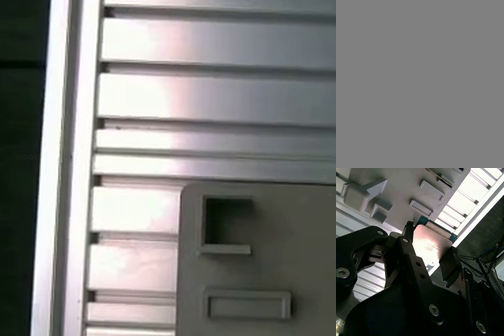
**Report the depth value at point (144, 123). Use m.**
0.386

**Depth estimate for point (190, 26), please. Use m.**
0.391

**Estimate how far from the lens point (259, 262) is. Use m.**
0.353

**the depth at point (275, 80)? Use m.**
0.378

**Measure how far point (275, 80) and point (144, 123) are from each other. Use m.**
0.097

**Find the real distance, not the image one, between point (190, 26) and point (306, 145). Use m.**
0.118

